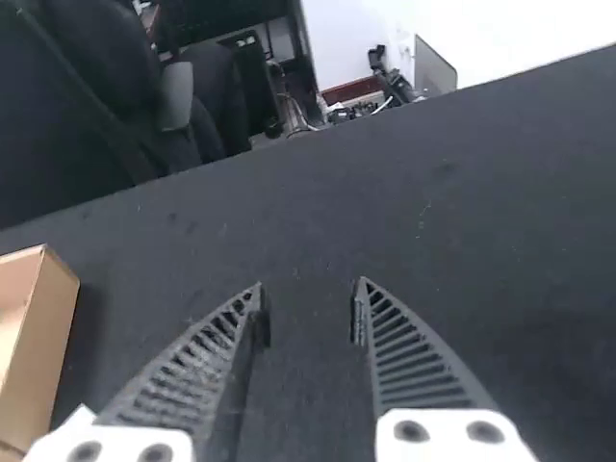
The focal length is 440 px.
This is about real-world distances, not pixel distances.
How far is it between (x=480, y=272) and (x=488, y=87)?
212 millimetres

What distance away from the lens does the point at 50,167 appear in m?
0.59

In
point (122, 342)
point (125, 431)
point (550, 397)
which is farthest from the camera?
point (122, 342)

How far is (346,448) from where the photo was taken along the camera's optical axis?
0.769 ft

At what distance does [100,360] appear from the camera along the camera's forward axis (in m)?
0.31

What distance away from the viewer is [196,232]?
0.37 m

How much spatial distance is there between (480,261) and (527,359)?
0.228ft

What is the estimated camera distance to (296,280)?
0.31m

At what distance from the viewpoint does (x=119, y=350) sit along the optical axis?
0.31 meters

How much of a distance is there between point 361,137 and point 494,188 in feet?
0.42

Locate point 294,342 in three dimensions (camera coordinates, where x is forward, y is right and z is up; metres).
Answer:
(0.282, -0.005, -0.074)

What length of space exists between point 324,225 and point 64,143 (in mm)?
424

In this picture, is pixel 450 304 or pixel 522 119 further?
pixel 522 119

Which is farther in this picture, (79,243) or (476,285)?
(79,243)

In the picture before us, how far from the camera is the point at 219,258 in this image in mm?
345

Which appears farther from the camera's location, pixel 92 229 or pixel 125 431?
pixel 92 229

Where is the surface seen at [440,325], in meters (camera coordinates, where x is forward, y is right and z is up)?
(0.267, 0.084, -0.060)

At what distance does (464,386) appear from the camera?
0.299 feet

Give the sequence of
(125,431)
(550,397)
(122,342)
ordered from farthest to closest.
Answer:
(122,342) > (550,397) > (125,431)

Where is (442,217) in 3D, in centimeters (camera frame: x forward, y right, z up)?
(32.2, 10.3, 0.8)

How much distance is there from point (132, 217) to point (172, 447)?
14.04 inches

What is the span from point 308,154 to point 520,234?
7.56 inches

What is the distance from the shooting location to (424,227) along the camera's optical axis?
1.045 ft
